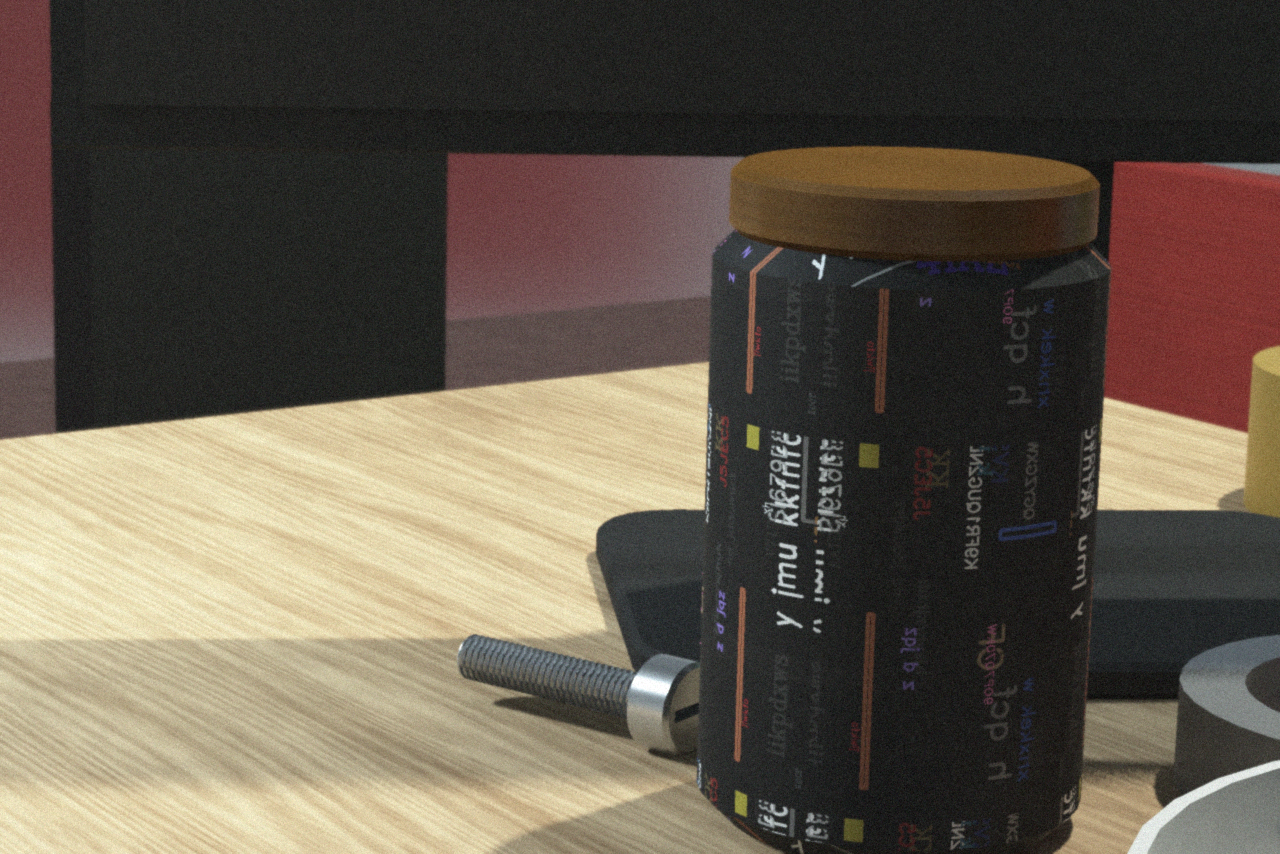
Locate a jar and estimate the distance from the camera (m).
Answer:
[901, 499], 0.619 m

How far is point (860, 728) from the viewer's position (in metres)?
0.631

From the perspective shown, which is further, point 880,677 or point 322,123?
point 322,123

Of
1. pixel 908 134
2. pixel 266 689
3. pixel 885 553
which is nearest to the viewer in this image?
pixel 885 553

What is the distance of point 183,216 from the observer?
301.3 centimetres

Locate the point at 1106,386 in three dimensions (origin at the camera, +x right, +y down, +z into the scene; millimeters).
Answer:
(374, -32, 2391)

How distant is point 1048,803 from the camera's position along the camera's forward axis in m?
0.648

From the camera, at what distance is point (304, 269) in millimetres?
3105

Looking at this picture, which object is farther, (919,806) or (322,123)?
(322,123)

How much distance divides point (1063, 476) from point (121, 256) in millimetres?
2433

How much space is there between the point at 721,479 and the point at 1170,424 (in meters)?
0.498

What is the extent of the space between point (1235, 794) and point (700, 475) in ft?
1.591

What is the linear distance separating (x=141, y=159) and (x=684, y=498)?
6.838ft

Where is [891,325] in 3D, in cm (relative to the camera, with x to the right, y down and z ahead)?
(5.2, -2.1, 61.2)

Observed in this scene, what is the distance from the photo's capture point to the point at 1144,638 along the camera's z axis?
0.787m

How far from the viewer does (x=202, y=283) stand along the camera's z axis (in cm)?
303.9

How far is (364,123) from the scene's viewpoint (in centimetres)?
79.7

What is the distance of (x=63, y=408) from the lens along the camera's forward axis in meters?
3.056
